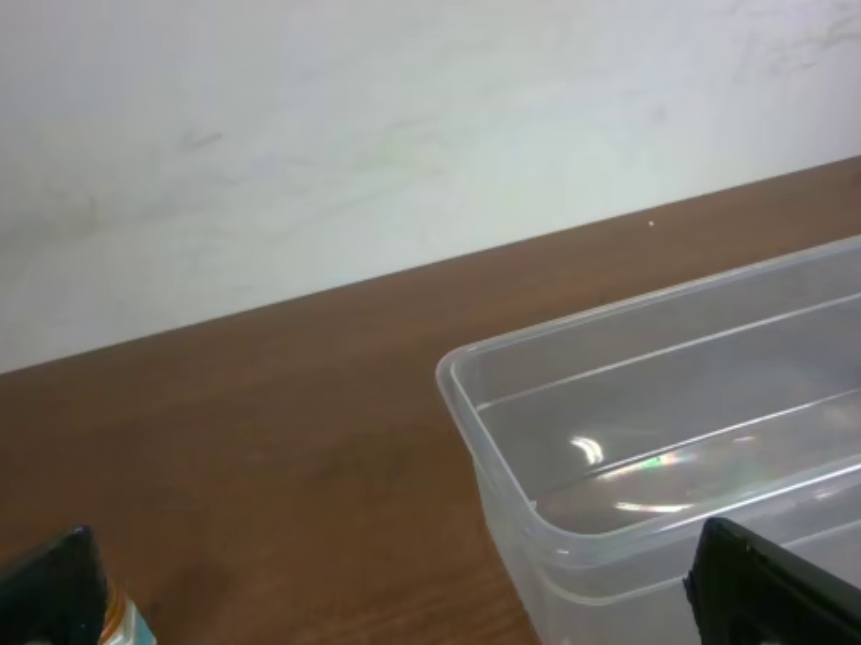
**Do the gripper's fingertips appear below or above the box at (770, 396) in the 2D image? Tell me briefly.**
In the 2D image, the gripper's fingertips are below the box at (770, 396).

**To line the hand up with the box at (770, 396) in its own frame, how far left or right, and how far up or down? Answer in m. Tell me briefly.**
It's 0.209 meters to the right and 0.109 meters down.

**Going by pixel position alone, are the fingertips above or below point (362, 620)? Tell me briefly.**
In the picture, the fingertips are above point (362, 620).

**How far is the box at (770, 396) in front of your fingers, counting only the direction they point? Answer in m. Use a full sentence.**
The approach-axis offset between the TCP and the box is 0.225 meters.

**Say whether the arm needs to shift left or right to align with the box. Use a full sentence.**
For alignment with the box, the direction of travel is right.

